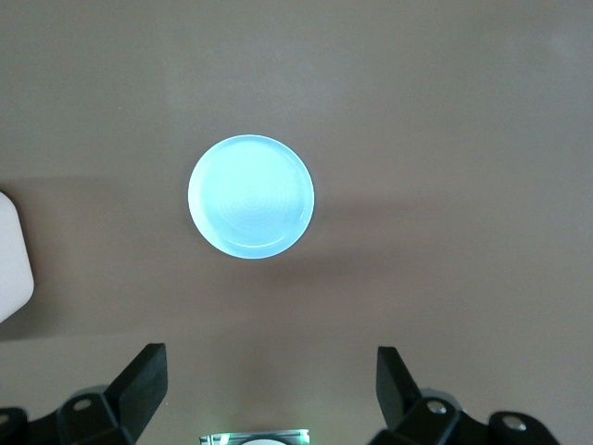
(1) If the hand keeps moving straight where it points, how far until the fingertips are level with the blue plate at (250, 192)? [centimetres]
Solution: 38.6
(2) Sideways and up-down adjustment to point the claw at the blue plate? [centimetres] Positive means right and down.
Solution: [-5.8, -6.3]
